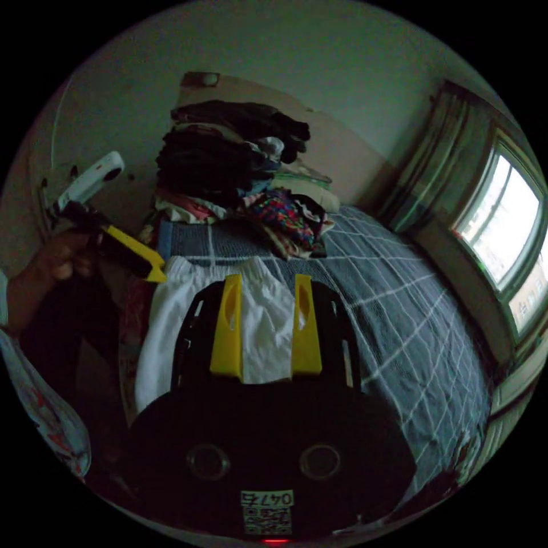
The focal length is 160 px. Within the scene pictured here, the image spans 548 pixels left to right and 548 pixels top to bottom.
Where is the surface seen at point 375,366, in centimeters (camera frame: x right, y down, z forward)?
(31.2, 26.8, 39.6)

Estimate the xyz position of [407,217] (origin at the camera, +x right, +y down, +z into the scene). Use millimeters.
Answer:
(1540, -716, 1399)

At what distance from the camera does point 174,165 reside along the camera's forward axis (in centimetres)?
43.1

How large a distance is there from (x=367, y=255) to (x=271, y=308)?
0.750 meters

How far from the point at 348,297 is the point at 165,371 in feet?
1.878

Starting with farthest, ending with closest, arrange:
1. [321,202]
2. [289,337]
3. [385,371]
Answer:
[321,202] > [385,371] > [289,337]

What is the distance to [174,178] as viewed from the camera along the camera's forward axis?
18.52 inches

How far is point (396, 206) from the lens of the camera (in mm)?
1462

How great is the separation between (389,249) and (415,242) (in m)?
1.071

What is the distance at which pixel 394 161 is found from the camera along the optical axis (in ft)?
4.155

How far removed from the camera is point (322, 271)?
593 mm

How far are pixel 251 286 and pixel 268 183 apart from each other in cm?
53.7

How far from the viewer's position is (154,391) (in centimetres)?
18.8

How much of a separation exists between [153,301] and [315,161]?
58.79 inches

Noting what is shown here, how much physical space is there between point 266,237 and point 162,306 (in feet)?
1.329

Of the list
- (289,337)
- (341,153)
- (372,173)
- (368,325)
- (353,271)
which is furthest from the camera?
(372,173)

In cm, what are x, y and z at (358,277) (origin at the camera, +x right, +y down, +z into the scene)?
(36.6, -0.9, 65.1)

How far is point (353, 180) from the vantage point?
136.9 cm

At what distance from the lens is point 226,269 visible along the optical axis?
389mm

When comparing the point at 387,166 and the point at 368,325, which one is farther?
the point at 387,166

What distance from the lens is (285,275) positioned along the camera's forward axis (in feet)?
1.680

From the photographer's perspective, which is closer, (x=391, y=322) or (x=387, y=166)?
(x=391, y=322)

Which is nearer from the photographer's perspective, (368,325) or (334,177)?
(368,325)
